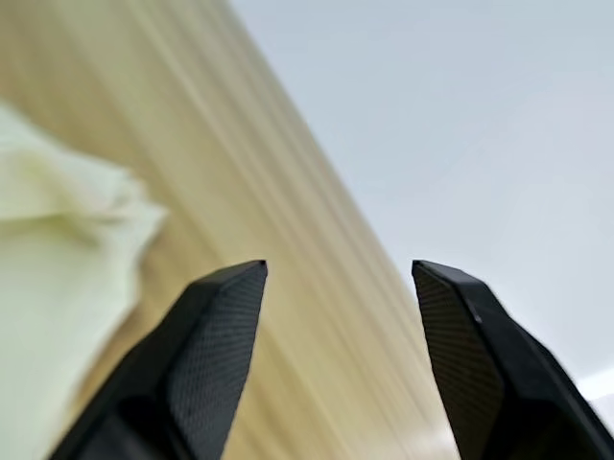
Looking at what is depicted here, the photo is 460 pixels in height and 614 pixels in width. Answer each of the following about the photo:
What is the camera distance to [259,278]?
9.4cm

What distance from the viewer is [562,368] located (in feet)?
0.186

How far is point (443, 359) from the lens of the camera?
0.248 ft

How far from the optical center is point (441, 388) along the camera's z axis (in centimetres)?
7.7

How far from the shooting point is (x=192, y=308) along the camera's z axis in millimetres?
64

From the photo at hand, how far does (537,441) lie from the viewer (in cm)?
5.3

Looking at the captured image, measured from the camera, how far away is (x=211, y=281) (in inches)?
2.93

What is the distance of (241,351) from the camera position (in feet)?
0.258

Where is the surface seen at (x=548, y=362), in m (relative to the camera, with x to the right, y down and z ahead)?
(0.046, 0.023, 0.057)

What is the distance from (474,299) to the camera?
0.219ft
